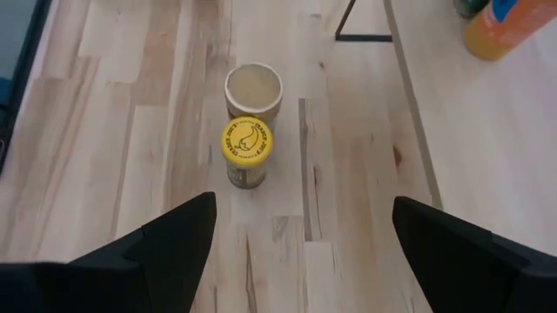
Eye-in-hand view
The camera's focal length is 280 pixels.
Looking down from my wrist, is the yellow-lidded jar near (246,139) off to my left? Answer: Yes.
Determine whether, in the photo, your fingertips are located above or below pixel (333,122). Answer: Below.
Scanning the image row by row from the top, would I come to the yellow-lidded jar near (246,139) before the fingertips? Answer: Yes.
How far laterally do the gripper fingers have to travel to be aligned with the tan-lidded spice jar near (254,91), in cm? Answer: Left by 3.6 cm.
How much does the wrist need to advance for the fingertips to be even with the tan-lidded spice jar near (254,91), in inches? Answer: 7.4 in.
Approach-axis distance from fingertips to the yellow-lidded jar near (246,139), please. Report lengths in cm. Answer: 15.4 cm.
